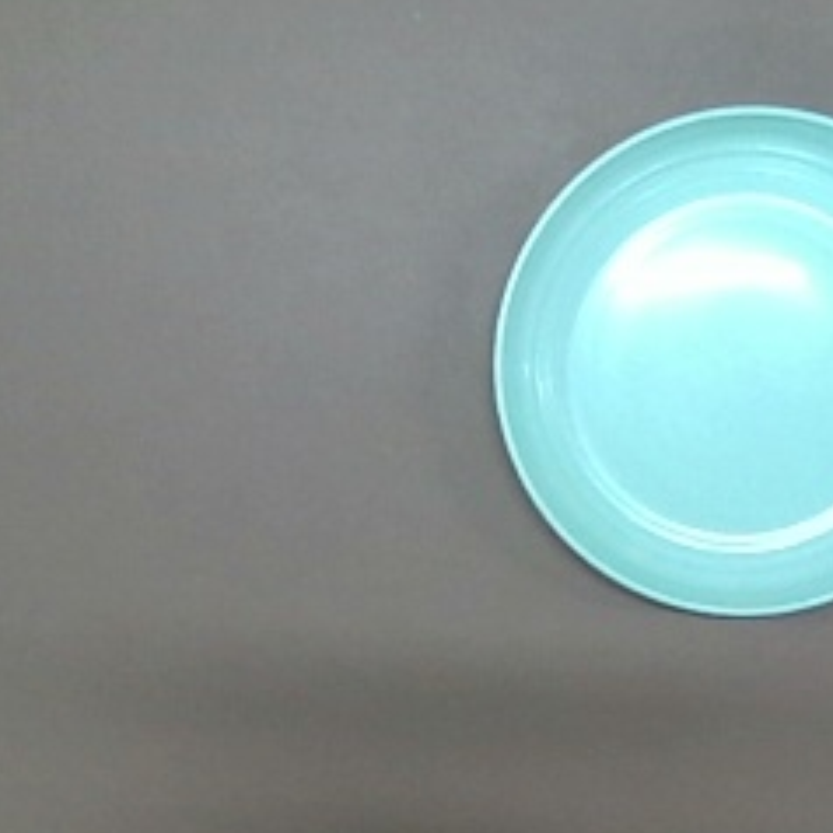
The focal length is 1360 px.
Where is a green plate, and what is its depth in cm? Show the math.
Position in the image: (750, 330)
Edge pixels: (749, 110), (749, 614)
Size in the image = 614 − 110 = 504 px
Real size ≈ 19.7 cm
Distance from the camera = focal length × real size ÷ size in the image = 1360 × 19.7 ÷ 504 = 53.2 cm
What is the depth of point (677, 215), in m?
0.537
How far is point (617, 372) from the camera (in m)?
0.545
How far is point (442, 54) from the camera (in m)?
0.544
